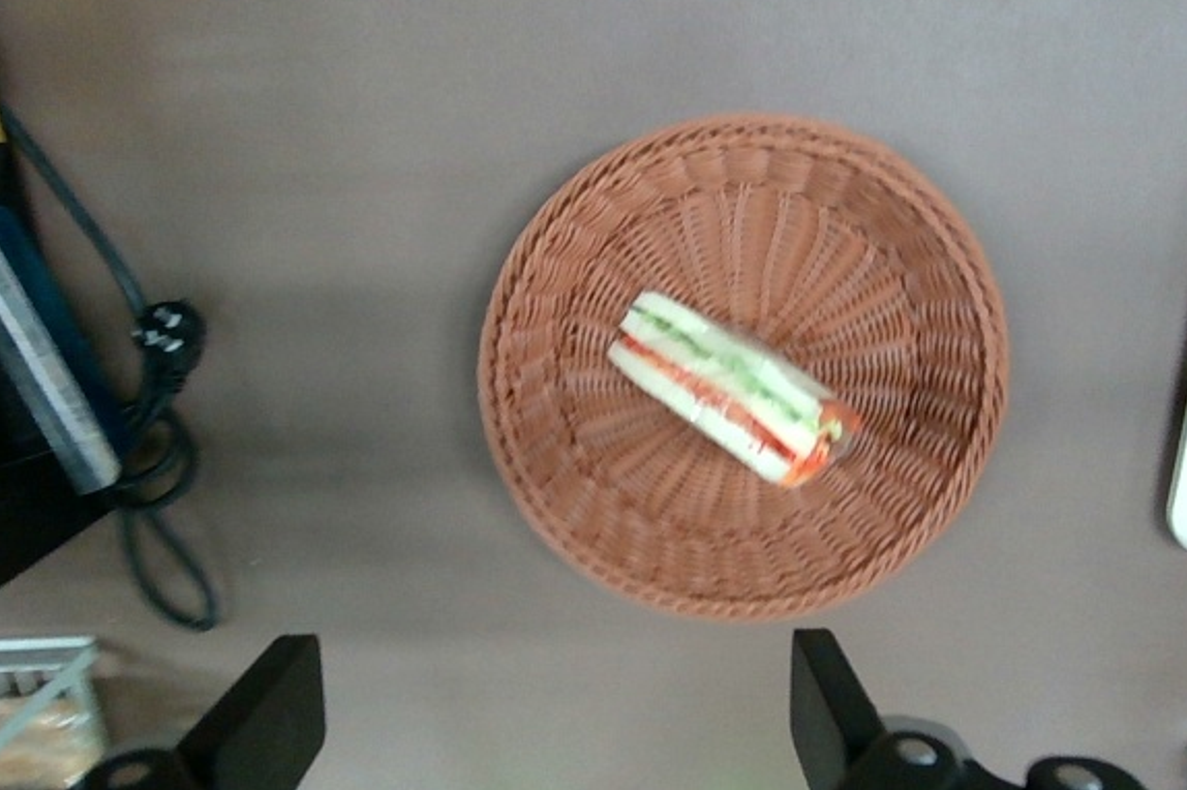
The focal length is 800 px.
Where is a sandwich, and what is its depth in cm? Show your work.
Position in the image: (737, 387)
Edges: (699, 432), (760, 348)
Size in pixels = √((760 - 699)² + (432 - 348)²) = 104 px
True size ≈ 5.2 cm
Depth = focal length × true size / size in pixels = 800 × 5.2 / 104 = 40.0 cm
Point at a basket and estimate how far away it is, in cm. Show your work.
Position in the image: (613, 284)
Edges: (478, 367), (1008, 367)
Size in pixels = 1008 - 478 = 530 px
True size ≈ 29.2 cm
Depth = focal length × true size / size in pixels = 800 × 29.2 / 530 = 44.1 cm
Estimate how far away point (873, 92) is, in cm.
45.1
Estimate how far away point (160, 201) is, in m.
0.469
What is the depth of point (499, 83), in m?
0.450
